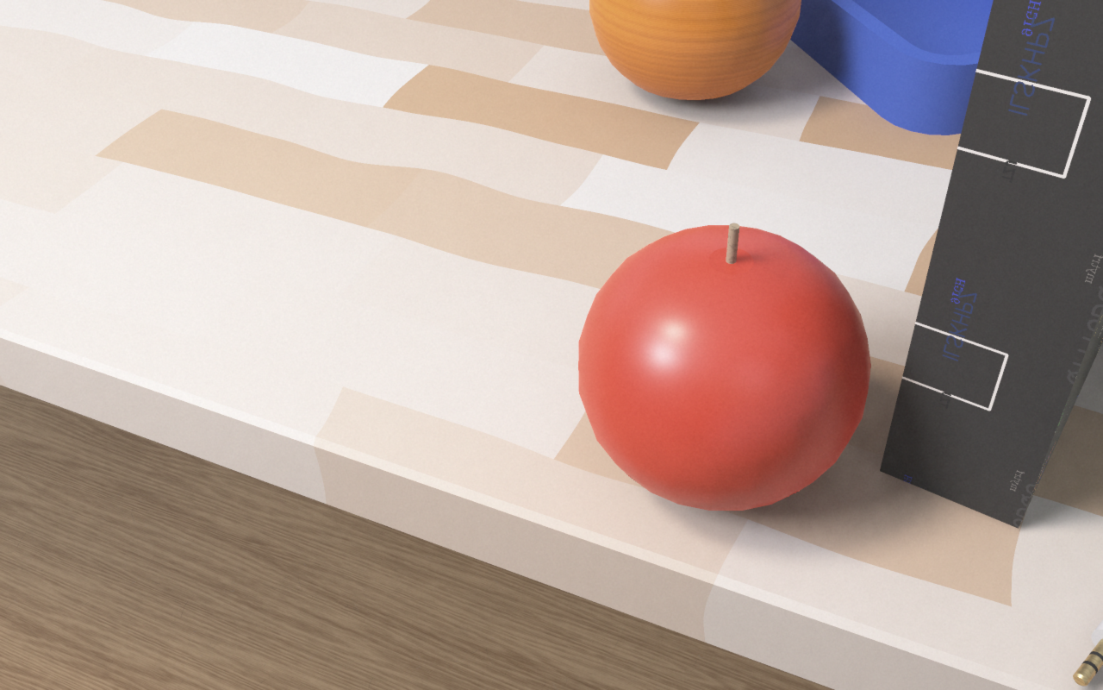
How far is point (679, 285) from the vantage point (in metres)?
0.267

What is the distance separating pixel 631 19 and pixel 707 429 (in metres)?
0.217

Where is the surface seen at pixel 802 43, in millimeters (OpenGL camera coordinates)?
(111, 132, -494)

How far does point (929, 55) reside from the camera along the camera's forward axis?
0.426m

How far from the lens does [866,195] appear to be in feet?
1.346

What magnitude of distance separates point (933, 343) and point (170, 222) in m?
0.274

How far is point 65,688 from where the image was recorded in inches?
46.72

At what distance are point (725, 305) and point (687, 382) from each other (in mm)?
20

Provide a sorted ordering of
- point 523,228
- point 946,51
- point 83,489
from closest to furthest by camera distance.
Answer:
1. point 523,228
2. point 946,51
3. point 83,489

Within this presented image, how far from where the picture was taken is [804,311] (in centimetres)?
26.3

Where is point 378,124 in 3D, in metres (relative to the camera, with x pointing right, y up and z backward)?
(-0.071, 0.090, -0.459)

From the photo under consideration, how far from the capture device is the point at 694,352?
25.8 cm

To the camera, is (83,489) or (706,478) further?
(83,489)

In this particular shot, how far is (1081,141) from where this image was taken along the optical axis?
225 millimetres

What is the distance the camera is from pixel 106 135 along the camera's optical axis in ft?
1.505

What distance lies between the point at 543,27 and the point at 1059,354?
326mm

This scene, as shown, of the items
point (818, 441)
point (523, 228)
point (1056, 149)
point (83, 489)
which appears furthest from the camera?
point (83, 489)

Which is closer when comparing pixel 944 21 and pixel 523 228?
pixel 523 228

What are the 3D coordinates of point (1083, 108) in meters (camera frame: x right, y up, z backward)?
(0.105, 0.047, -0.221)

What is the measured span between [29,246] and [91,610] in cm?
97.7

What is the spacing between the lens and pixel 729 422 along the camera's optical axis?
25.8 cm

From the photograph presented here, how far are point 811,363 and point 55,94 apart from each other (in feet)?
1.225
